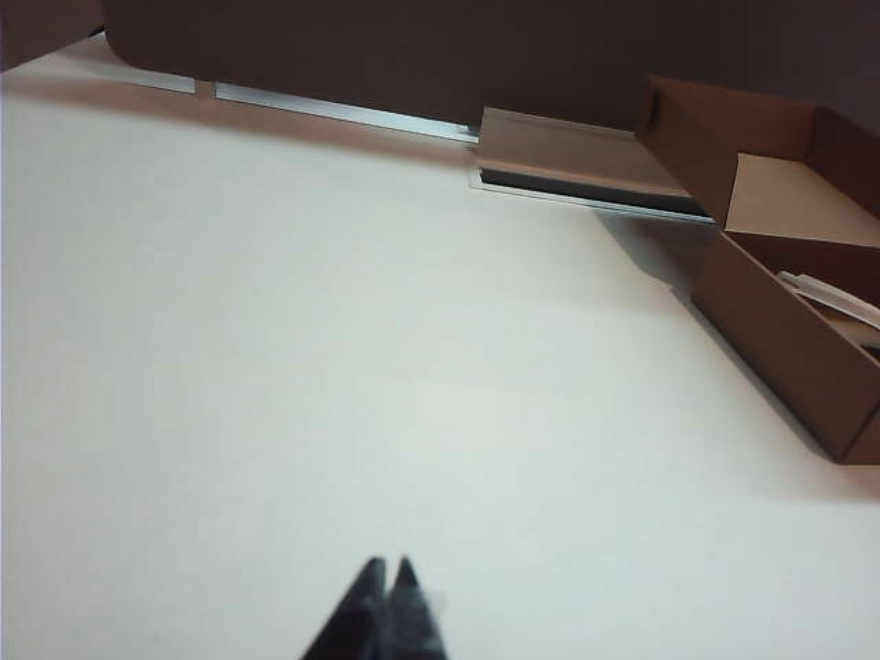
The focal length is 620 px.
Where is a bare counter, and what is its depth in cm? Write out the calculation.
Pixel: (344, 344)
Opposite edges: (8, 349), (725, 349)
Span in pixels = 725 - 8 = 717 px
Real span: about 44.5 cm
Depth = focal length * real span / span in pixels = 620 * 44.5 / 717 = 38.5 cm
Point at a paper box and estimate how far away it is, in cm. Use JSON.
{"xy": [785, 344], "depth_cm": 40.5}
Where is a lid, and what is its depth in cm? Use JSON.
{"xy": [795, 197], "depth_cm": 59.5}
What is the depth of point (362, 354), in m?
0.375
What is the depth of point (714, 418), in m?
0.380
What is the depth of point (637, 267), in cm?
54.7
